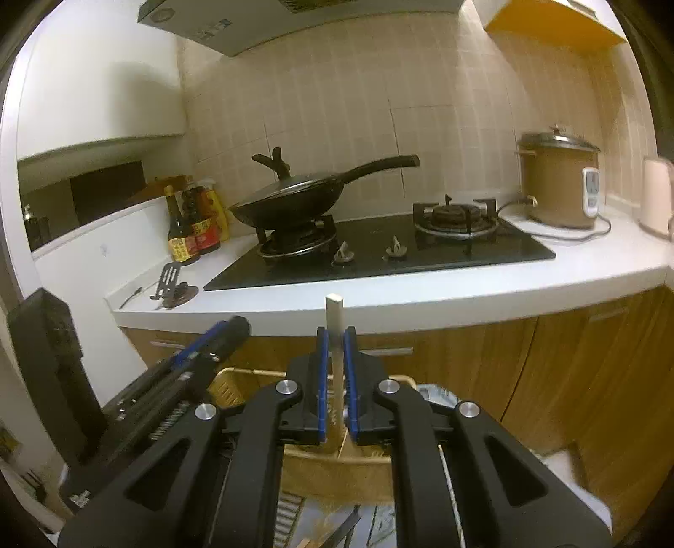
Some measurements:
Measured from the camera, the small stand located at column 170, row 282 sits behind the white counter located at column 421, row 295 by 0.120 metres.
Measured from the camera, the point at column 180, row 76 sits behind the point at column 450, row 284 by 0.368 metres.
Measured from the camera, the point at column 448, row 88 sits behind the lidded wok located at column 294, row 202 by 0.108 metres.
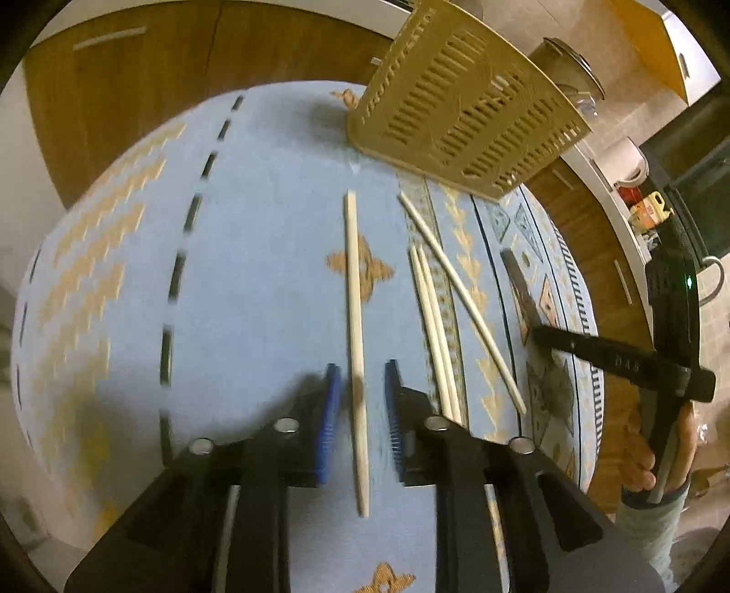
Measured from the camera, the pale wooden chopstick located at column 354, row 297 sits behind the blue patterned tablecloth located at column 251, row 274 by 0.021 metres.
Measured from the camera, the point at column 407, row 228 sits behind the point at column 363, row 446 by 0.066 metres.
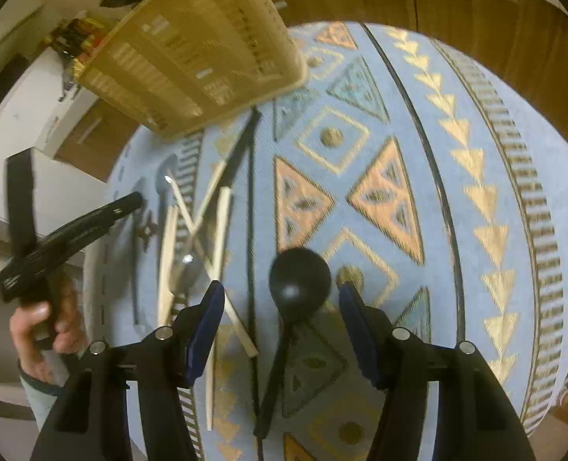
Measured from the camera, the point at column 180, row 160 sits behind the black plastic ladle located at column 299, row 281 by 0.098 metres.
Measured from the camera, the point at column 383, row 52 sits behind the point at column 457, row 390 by 0.117 metres.
